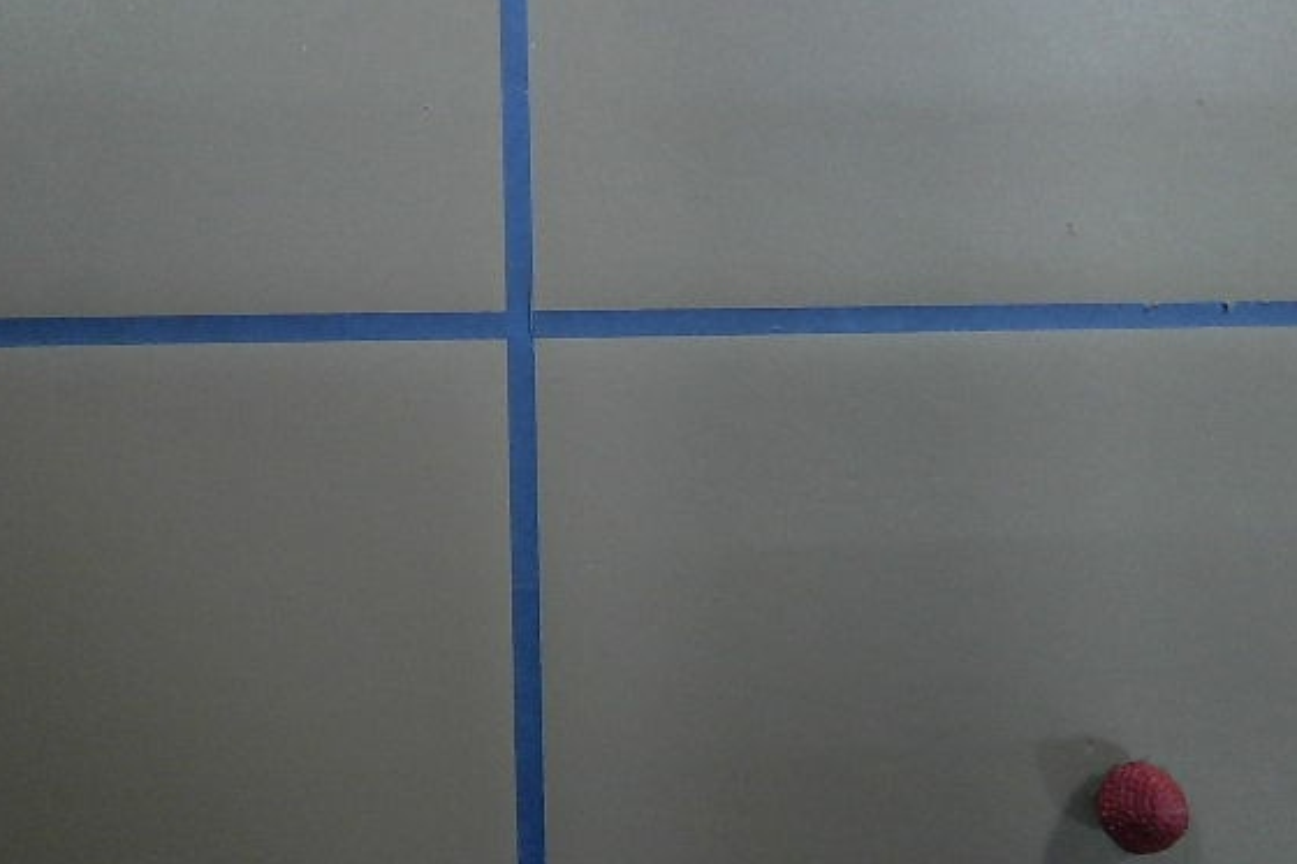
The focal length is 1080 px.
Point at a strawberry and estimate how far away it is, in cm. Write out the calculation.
Position in the image: (1140, 802)
Edge pixels: (1144, 763), (1144, 853)
Size in the image = 853 - 763 = 90 px
Real size ≈ 3.0 cm
Distance from the camera = focal length · real size / size in the image = 1080 · 3.0 / 90 = 36.0 cm
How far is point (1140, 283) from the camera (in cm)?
40.4
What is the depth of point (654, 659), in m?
0.384
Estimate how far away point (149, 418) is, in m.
0.374
